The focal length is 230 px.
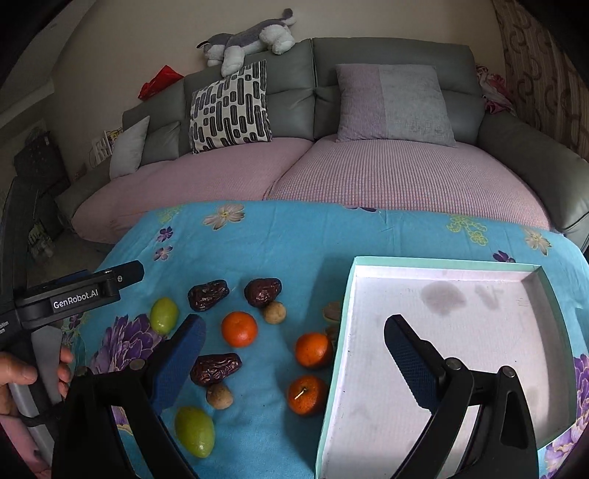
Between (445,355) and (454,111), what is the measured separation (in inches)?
35.12

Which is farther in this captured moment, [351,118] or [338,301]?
[351,118]

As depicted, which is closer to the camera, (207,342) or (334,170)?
(207,342)

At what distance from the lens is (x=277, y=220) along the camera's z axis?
368 mm

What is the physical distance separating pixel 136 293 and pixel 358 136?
0.70 m

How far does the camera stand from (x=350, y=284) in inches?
8.55

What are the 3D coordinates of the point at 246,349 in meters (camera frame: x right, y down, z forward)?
(-0.049, 0.100, 0.215)

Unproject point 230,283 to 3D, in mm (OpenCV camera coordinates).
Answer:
(-83, 40, 288)

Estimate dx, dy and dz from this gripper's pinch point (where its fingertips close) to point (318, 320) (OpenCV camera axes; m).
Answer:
(0.025, 0.034, 0.100)

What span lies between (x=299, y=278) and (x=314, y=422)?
16.7 centimetres

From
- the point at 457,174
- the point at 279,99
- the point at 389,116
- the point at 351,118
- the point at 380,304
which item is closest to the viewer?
the point at 380,304

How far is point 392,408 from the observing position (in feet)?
0.47

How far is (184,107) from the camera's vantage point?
1.01 m

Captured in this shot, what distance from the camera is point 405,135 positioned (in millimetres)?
557

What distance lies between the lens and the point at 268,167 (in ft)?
2.01

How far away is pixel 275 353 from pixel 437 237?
0.27 metres

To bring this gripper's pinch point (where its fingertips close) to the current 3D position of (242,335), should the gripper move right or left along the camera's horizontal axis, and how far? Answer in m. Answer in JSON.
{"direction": "left", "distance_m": 0.051}

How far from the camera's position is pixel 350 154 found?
0.54m

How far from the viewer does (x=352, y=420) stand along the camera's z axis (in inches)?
5.72

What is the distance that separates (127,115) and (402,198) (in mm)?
1975

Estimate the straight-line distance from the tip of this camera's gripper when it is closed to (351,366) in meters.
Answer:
0.10

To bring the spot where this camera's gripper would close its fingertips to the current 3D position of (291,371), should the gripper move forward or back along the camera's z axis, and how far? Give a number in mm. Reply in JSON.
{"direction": "forward", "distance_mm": 63}

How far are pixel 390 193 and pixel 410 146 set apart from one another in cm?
28.1

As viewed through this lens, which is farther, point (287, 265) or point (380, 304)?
point (287, 265)

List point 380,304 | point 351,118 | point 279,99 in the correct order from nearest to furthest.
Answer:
point 380,304 < point 351,118 < point 279,99

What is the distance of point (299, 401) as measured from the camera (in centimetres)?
14.9

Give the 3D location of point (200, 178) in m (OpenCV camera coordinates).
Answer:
(-0.279, -0.225, 0.608)
